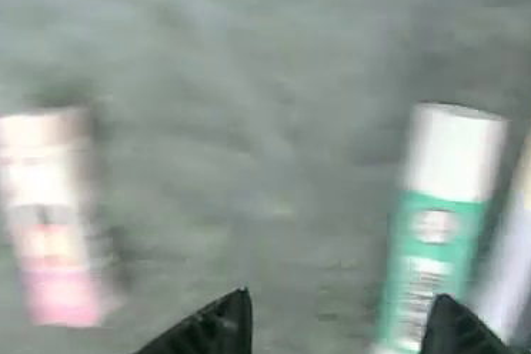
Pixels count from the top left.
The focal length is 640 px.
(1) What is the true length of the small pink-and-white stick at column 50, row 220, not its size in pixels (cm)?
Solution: It's about 6.0 cm long.
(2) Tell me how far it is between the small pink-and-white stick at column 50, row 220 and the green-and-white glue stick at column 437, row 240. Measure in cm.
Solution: Just about 10.4 cm.
